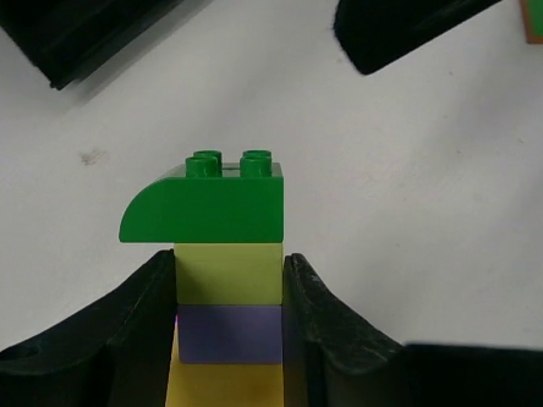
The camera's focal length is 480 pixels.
What distance separates the dark green curved brick at (204, 203) from the camera?
A. 70 mm
B. 37 mm
C. 255 mm
D. 133 mm
D
Which is nearer to the camera, would you say: the spot at pixel (280, 104) or the spot at pixel (179, 320)?
A. the spot at pixel (179, 320)
B. the spot at pixel (280, 104)
A
depth from camera for the spot at pixel (311, 406)
A. 38 mm
B. 21 mm
C. 70 mm
C
Taking depth into account, what's the distance between the spot at pixel (311, 406) and the dark green curved brick at (204, 203)?
A. 154 mm
B. 74 mm
C. 36 mm
D. 319 mm
B
